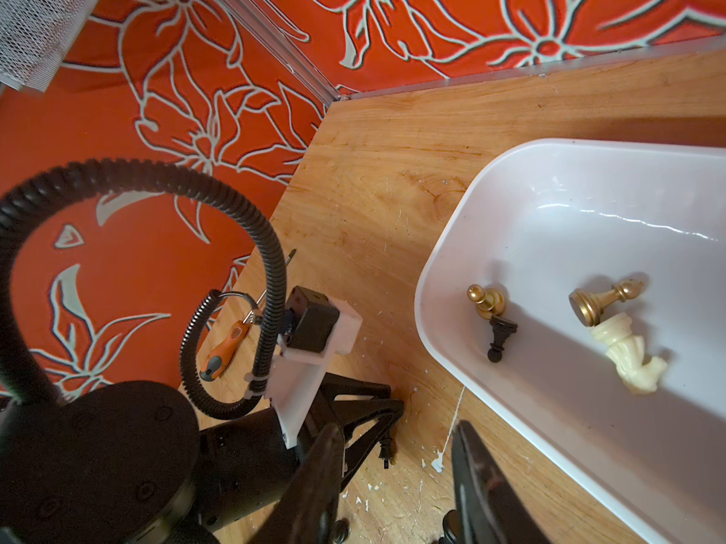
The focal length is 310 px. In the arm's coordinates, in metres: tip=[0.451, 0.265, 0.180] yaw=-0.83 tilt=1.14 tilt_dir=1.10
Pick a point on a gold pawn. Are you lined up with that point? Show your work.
Gold pawn: pixel (483, 300)
Spot straight below the gripper: (547, 457)
Error right in the image ~ -0.015 m
Error up in the image ~ 0.099 m
Image right, in the arm's axes = (cos(yaw), sin(yaw)) = (cos(-0.83), sin(-0.83)) = (0.675, -0.738)
Image up, in the arm's axes = (-sin(yaw), cos(yaw)) = (0.738, 0.675)
Move = error right * image right + error up * image up = -0.015 * (0.675, -0.738) + 0.099 * (0.738, 0.675) = (0.063, 0.078) m
Target = tip + move = (0.451, 0.265) + (0.063, 0.078) = (0.514, 0.343) m
Distance to move = sqrt(0.063**2 + 0.078**2) = 0.100 m
Lined up (within 0.02 m)? 0.100 >= 0.02, so no
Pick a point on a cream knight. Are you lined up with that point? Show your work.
Cream knight: pixel (629, 359)
Spot straight below the gripper: (547, 457)
Error right in the image ~ 0.063 m
Error up in the image ~ 0.045 m
Image right, in the arm's axes = (cos(yaw), sin(yaw)) = (cos(-0.83), sin(-0.83)) = (0.675, -0.738)
Image up, in the arm's axes = (-sin(yaw), cos(yaw)) = (0.738, 0.675)
Move = error right * image right + error up * image up = 0.063 * (0.675, -0.738) + 0.045 * (0.738, 0.675) = (0.076, -0.016) m
Target = tip + move = (0.451, 0.265) + (0.076, -0.016) = (0.527, 0.249) m
Distance to move = sqrt(0.076**2 + (-0.016)**2) = 0.078 m
Lined up (within 0.02 m)? 0.078 >= 0.02, so no
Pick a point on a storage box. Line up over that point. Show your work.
Storage box: pixel (586, 189)
Spot straight below the gripper: (547, 457)
Error right in the image ~ 0.074 m
Error up in the image ~ 0.158 m
Image right, in the arm's axes = (cos(yaw), sin(yaw)) = (cos(-0.83), sin(-0.83)) = (0.675, -0.738)
Image up, in the arm's axes = (-sin(yaw), cos(yaw)) = (0.738, 0.675)
Move = error right * image right + error up * image up = 0.074 * (0.675, -0.738) + 0.158 * (0.738, 0.675) = (0.167, 0.052) m
Target = tip + move = (0.451, 0.265) + (0.167, 0.052) = (0.618, 0.317) m
Distance to move = sqrt(0.167**2 + 0.052**2) = 0.175 m
Already lined up (within 0.02 m)? 0.175 >= 0.02, so no
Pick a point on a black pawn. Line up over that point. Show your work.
Black pawn: pixel (499, 338)
Spot straight below the gripper: (547, 457)
Error right in the image ~ -0.014 m
Error up in the image ~ 0.074 m
Image right, in the arm's axes = (cos(yaw), sin(yaw)) = (cos(-0.83), sin(-0.83)) = (0.675, -0.738)
Image up, in the arm's axes = (-sin(yaw), cos(yaw)) = (0.738, 0.675)
Move = error right * image right + error up * image up = -0.014 * (0.675, -0.738) + 0.074 * (0.738, 0.675) = (0.045, 0.060) m
Target = tip + move = (0.451, 0.265) + (0.045, 0.060) = (0.496, 0.325) m
Distance to move = sqrt(0.045**2 + 0.060**2) = 0.075 m
Already lined up (within 0.02 m)? 0.075 >= 0.02, so no
